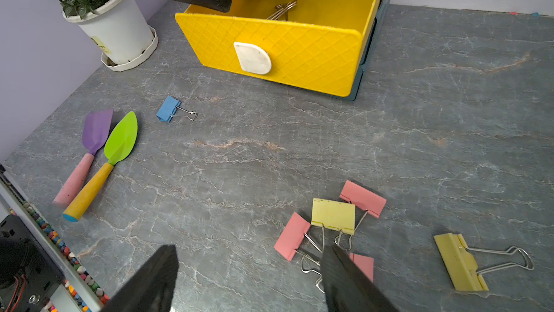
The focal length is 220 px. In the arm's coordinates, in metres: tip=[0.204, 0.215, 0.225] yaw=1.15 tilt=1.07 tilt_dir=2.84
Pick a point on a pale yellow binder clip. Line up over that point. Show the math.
Pale yellow binder clip: at (467, 278)
Going straight down, the gripper lands at: (285, 282)
Error right in the picture ≈ 0.187 m
Error up in the picture ≈ 0.001 m
Picture right, in the arm's axes = (cos(yaw), sin(yaw)) = (cos(1.15), sin(1.15)) = (0.408, 0.913)
Picture up, in the arm's axes = (-sin(yaw), cos(yaw)) = (-0.913, 0.408)
Move = error right × picture right + error up × picture up = 0.187 × (0.408, 0.913) + 0.001 × (-0.913, 0.408) = (0.075, 0.171) m
Goal = tip + move = (0.204, 0.215) + (0.075, 0.171) = (0.279, 0.386) m
Distance to move = √(0.075² + 0.171²) = 0.187 m
Lined up to begin with (within 0.02 m)? 0.187 ≥ 0.02, so no
